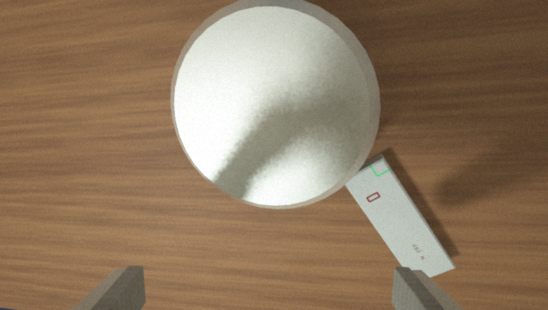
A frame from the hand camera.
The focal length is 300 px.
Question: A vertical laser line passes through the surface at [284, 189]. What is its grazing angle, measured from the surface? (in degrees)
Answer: 90 deg

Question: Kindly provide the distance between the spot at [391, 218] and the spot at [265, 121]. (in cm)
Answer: 8 cm

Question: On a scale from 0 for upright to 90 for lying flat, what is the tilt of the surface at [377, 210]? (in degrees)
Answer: 90 deg

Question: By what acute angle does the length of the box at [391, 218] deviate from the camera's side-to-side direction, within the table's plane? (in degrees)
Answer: 53 deg

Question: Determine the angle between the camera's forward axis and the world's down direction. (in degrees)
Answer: 22 deg

